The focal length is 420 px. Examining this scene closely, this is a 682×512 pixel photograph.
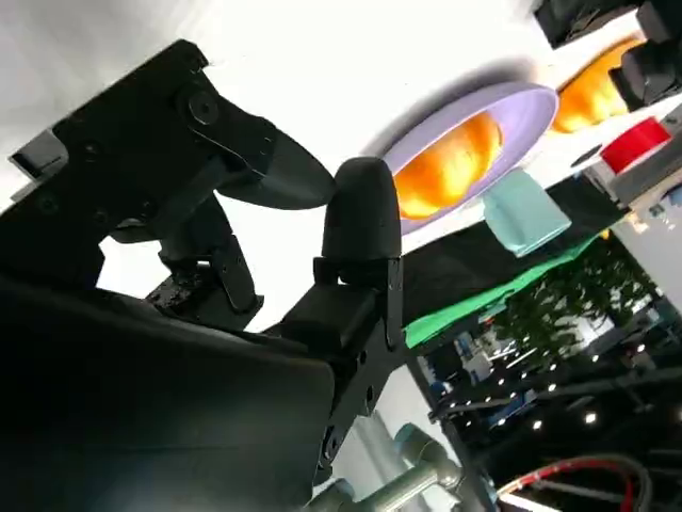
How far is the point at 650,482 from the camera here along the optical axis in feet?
11.265

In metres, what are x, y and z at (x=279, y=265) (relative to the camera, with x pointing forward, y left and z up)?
(0.401, 0.059, -0.005)

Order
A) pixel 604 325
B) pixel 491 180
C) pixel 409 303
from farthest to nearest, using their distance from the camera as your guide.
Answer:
pixel 604 325, pixel 409 303, pixel 491 180

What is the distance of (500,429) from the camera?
195.47 inches

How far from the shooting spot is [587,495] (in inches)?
156.60

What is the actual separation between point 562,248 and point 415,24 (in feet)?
3.215

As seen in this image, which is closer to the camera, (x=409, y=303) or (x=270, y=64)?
(x=270, y=64)

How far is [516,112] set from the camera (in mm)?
344

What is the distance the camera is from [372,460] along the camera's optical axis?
1718 millimetres

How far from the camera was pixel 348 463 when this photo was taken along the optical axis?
170.8 cm

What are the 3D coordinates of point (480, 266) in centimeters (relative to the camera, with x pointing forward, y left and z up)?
(101.6, -33.7, -1.5)

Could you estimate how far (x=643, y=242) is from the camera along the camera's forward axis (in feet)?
7.470

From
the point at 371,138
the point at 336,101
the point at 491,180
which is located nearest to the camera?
the point at 336,101

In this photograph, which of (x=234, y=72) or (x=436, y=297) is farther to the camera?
(x=436, y=297)

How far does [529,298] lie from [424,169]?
14.654 ft

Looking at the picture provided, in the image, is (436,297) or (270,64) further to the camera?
(436,297)

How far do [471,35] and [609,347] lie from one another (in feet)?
16.143

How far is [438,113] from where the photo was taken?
0.900ft

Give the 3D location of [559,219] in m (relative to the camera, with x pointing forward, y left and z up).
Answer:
(0.510, -0.268, 0.050)

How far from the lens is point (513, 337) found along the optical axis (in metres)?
4.541

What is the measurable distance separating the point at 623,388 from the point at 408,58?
16.496ft

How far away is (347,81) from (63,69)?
126mm

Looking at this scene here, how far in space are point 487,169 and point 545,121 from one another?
0.089 m
